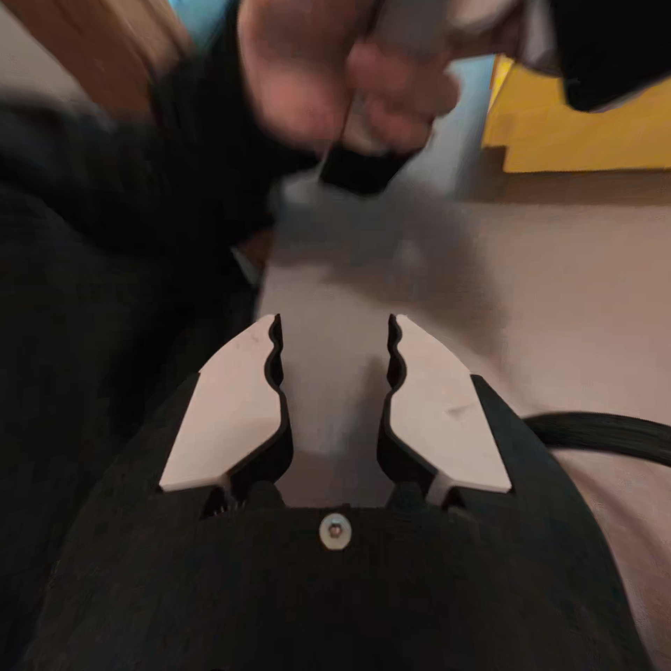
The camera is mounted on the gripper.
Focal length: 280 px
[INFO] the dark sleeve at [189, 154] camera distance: 188 mm
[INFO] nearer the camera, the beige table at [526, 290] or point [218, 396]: point [218, 396]
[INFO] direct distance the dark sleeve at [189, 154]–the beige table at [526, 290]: 240 mm
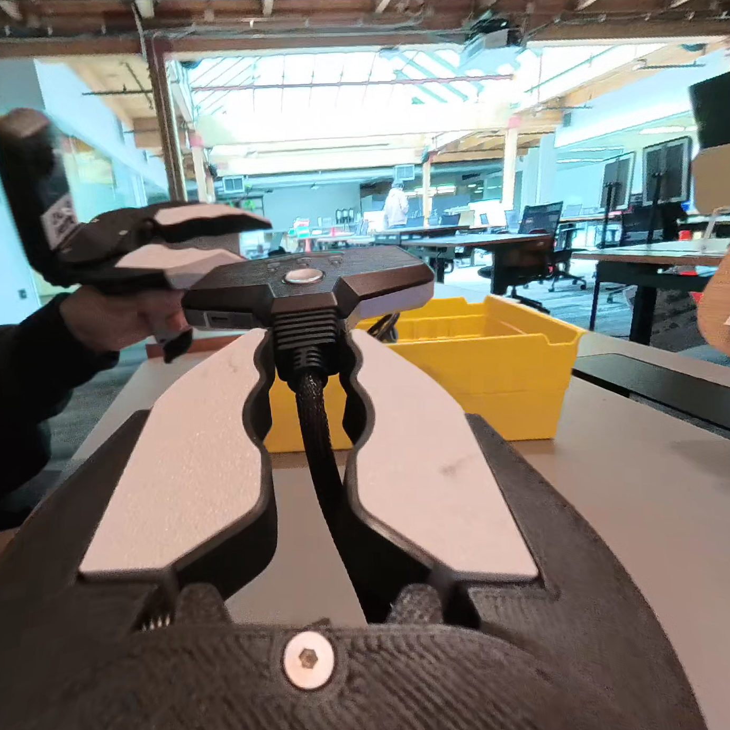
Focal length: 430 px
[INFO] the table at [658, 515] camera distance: 313 mm
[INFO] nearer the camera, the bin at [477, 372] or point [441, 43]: the bin at [477, 372]
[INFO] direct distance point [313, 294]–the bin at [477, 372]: 254 mm
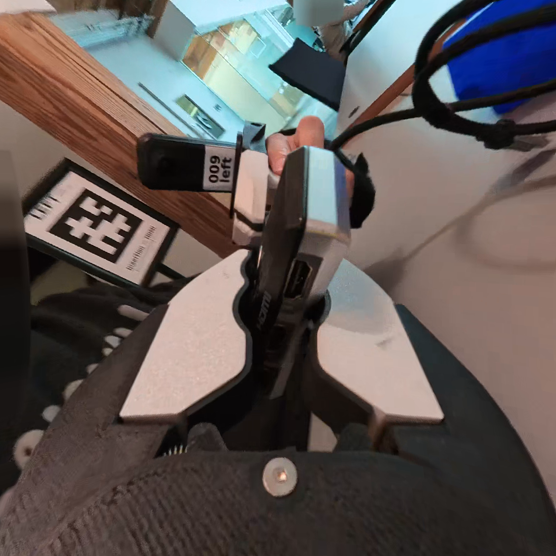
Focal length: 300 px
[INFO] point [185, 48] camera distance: 4548 mm
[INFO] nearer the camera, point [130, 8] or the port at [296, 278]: the port at [296, 278]
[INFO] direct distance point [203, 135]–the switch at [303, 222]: 4774 mm
